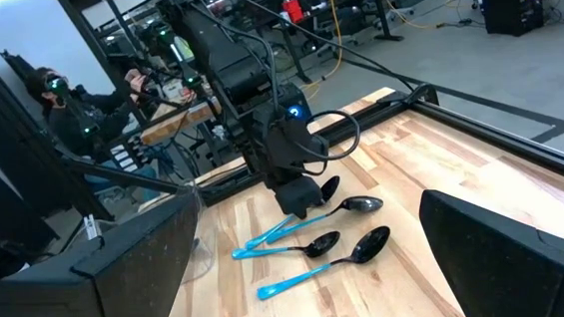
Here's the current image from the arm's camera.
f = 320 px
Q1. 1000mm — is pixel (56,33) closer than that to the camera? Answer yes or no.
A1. no

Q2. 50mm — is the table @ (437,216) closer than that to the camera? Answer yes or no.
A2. no

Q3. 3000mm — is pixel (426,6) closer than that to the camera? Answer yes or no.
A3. no

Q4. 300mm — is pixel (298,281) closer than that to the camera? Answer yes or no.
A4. no

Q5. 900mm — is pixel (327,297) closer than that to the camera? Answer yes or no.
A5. yes

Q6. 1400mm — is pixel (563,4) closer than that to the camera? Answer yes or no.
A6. no

